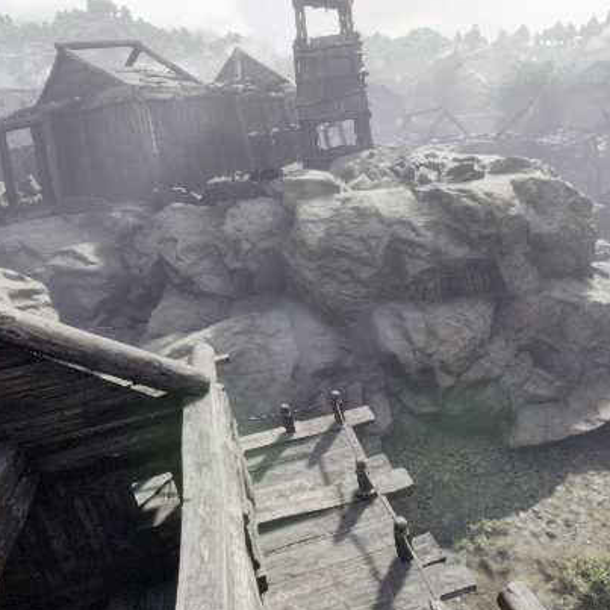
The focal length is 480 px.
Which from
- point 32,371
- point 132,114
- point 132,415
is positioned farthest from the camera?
point 132,114

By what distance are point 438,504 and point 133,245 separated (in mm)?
17217

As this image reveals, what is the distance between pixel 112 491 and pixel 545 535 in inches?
358

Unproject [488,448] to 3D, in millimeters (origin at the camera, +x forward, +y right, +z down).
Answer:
(13554, 5129, 3925)

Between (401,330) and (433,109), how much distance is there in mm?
36933

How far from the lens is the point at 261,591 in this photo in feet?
22.9

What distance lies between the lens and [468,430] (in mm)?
14279

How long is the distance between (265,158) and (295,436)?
22.5 metres

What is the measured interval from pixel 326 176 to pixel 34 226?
1364 cm

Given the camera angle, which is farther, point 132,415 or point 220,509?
point 132,415

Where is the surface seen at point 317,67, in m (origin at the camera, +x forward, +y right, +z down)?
(23.55, 0.65, -12.16)

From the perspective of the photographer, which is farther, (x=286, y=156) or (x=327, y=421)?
(x=286, y=156)

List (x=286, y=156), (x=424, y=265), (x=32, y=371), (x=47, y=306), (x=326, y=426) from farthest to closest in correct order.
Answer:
(x=286, y=156) → (x=47, y=306) → (x=424, y=265) → (x=326, y=426) → (x=32, y=371)

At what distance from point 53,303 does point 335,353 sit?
12698 mm

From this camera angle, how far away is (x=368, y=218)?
1633 centimetres

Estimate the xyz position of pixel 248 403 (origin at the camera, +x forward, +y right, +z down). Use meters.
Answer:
(14.94, -1.59, 2.82)

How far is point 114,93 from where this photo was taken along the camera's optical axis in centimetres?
2520

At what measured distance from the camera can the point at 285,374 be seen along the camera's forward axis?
15.7 metres

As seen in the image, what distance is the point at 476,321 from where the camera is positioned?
14.7m

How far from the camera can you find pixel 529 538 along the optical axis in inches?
429

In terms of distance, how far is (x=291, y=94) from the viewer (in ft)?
115

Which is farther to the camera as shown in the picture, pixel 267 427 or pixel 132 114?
pixel 132 114

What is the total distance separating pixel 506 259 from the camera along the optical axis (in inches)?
603
